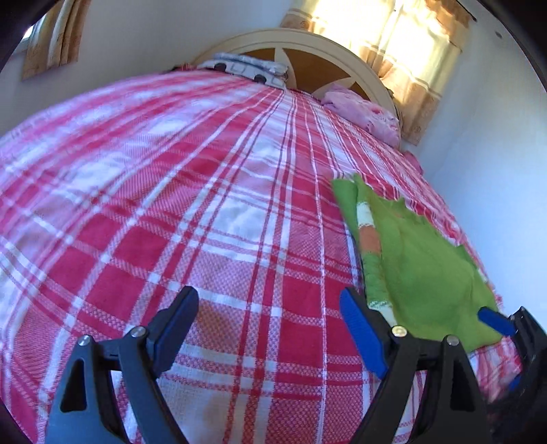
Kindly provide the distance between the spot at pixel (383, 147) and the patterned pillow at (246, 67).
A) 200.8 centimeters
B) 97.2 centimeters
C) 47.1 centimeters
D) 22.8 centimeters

B

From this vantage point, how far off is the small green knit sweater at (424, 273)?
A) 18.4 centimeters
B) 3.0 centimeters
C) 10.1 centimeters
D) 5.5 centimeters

A

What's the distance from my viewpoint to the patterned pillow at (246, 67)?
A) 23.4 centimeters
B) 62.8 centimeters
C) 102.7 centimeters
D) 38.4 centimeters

C

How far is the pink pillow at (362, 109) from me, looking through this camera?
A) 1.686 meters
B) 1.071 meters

B

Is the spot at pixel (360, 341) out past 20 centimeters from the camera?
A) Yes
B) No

B

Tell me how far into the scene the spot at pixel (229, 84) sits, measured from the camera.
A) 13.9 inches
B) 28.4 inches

B

